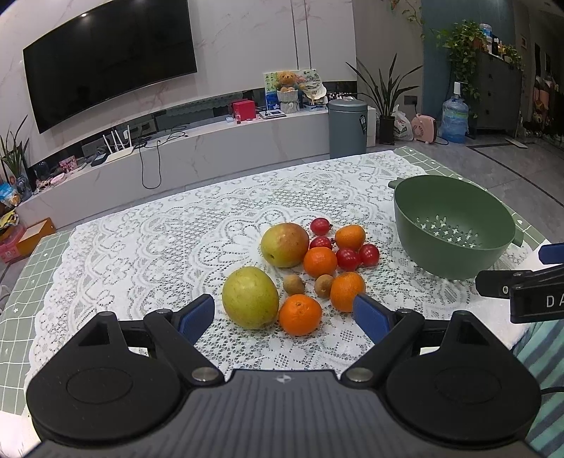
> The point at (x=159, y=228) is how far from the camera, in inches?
19.3 inches
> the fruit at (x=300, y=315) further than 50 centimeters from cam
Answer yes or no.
No
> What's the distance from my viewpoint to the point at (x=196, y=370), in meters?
0.062 meters
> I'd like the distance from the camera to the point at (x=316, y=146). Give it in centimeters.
174.1 centimeters
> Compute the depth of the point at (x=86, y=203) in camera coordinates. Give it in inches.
55.9 inches
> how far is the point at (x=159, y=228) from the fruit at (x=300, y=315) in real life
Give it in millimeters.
360 millimeters
